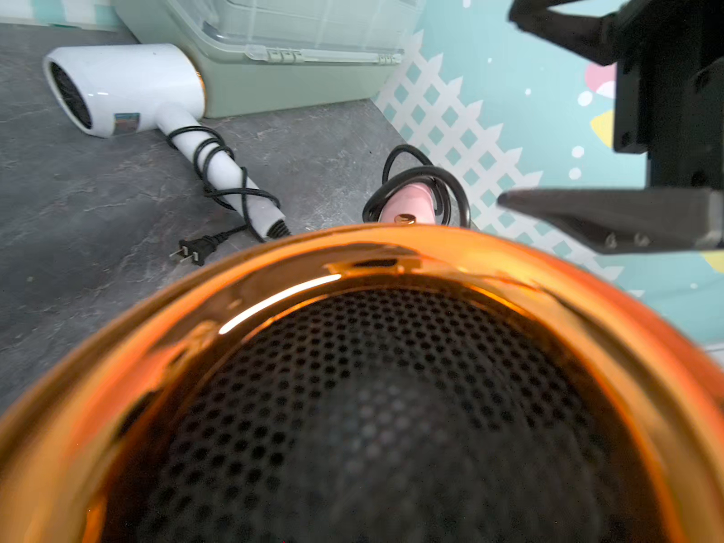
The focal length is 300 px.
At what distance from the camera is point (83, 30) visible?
1.291ft

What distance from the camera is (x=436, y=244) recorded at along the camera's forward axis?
2.40 inches

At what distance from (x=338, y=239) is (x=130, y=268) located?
12.31 inches

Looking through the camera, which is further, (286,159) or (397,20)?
(397,20)

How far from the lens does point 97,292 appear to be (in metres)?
0.279

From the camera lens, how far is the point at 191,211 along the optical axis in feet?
1.155

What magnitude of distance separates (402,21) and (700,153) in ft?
1.815

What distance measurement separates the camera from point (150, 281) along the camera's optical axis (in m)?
0.302

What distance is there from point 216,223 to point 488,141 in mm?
542

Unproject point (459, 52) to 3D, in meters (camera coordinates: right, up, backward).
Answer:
(0.195, 0.406, -0.572)

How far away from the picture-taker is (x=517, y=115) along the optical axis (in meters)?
0.559

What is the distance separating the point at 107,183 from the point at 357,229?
36.7cm

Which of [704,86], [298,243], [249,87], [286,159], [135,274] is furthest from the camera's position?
[286,159]

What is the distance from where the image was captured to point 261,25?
0.347 metres

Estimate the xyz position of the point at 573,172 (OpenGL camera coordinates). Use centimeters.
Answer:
(40.9, 17.9, -54.4)

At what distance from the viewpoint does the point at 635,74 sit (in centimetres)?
14.9

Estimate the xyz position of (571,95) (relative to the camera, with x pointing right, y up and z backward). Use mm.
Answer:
(372, 293, -496)

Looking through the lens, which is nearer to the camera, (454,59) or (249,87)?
(249,87)

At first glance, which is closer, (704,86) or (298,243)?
(298,243)

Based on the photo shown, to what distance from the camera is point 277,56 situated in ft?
1.218

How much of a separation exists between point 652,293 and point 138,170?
85.7cm

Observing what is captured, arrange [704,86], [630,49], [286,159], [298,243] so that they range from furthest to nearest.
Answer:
1. [286,159]
2. [630,49]
3. [704,86]
4. [298,243]

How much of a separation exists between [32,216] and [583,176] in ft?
2.475
